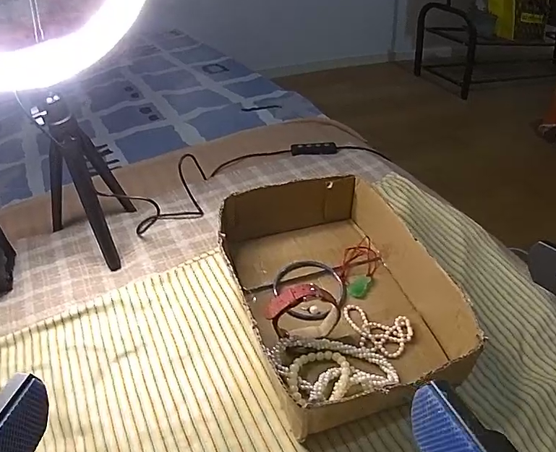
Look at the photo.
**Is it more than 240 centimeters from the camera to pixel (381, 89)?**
no

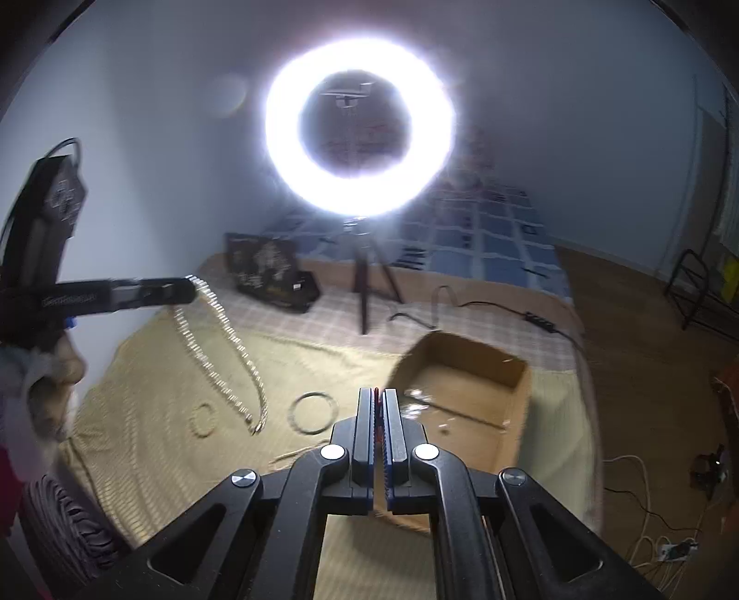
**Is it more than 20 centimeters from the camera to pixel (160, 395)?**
yes

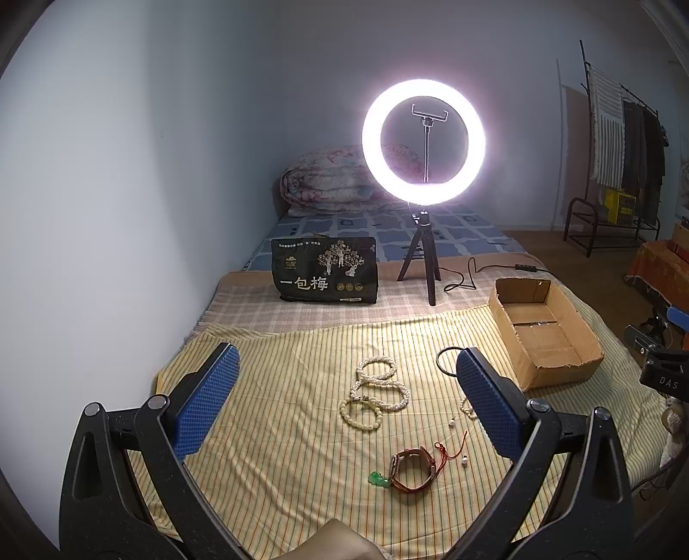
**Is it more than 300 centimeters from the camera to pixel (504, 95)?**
no

